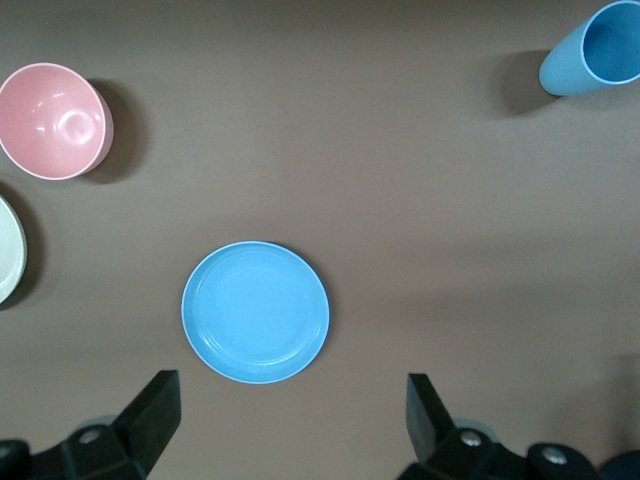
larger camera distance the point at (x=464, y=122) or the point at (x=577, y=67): point at (x=464, y=122)
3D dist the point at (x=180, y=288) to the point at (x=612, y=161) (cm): 60.0
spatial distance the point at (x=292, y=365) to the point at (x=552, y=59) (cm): 50.2
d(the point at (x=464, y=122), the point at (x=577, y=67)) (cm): 12.9
